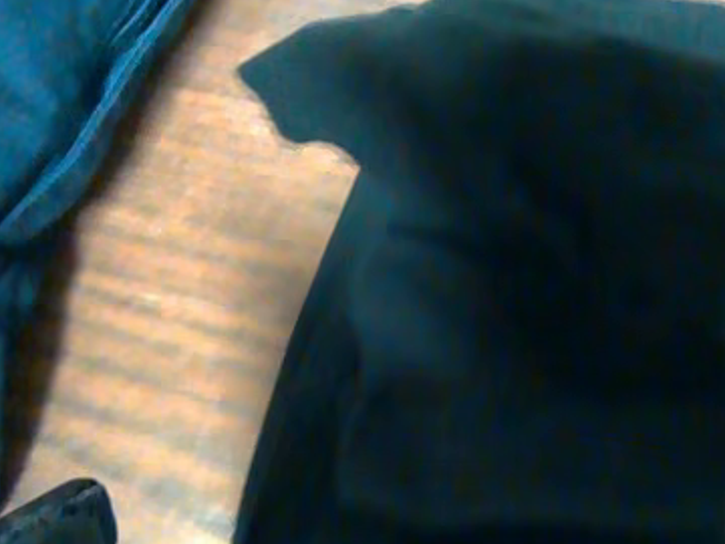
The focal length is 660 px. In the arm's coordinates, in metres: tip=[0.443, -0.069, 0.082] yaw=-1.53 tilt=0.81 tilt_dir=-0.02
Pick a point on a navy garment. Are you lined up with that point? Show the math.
Navy garment: at (689, 277)
Going straight down, the gripper lands at: (398, 514)
Gap right in the image ≈ 0.091 m
Gap up in the image ≈ 0.071 m
Image right, in the arm's axes = (cos(yaw), sin(yaw)) = (cos(-1.53), sin(-1.53)) = (0.041, -0.999)
Image up, in the arm's axes = (-sin(yaw), cos(yaw)) = (0.999, 0.041)
Move = gap right × image right + gap up × image up = 0.091 × (0.041, -0.999) + 0.071 × (0.999, 0.041) = (0.075, -0.088) m
Target = tip + move = (0.443, -0.069) + (0.075, -0.088) = (0.518, -0.157) m
Distance to move = √(0.075² + (-0.088)²) = 0.116 m
Lined up (within 0.02 m)? 0.116 ≥ 0.02, so no
